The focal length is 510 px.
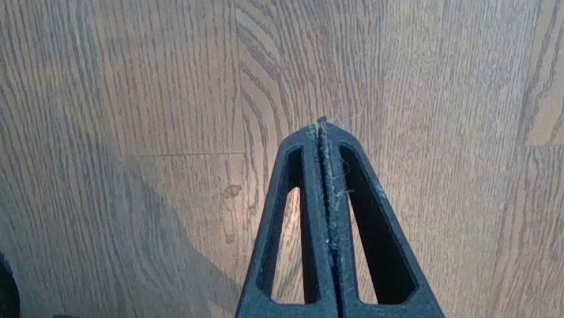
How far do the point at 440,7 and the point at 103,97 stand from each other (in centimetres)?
30.2

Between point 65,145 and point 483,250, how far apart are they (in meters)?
0.418

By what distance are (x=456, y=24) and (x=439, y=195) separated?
15.8 cm

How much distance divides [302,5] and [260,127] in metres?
0.114

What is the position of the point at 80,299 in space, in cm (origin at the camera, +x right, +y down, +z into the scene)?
(-21.9, 15.3, 54.7)

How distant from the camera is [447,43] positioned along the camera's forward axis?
429 mm

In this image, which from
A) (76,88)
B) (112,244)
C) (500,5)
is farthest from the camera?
(112,244)

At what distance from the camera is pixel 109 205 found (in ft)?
1.644

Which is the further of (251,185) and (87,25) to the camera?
(251,185)

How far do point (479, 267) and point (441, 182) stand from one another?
0.107m

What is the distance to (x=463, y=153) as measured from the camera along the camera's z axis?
46.6 cm

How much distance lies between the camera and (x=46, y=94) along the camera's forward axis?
45.7 cm

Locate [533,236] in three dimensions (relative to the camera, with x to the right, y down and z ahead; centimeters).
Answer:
(24.6, 7.6, 49.8)

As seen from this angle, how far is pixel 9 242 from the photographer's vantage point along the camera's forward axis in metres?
0.521

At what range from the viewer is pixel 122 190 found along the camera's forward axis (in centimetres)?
49.4

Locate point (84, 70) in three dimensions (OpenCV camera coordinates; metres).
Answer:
(-0.176, -0.078, 0.448)

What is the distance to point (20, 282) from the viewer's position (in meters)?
0.540

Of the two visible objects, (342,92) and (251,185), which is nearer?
(342,92)

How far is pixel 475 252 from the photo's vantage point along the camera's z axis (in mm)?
507

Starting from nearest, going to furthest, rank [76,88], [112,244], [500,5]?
[500,5], [76,88], [112,244]

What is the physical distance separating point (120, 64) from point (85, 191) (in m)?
0.135

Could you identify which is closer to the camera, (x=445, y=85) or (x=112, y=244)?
(x=445, y=85)

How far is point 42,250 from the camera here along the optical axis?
523mm
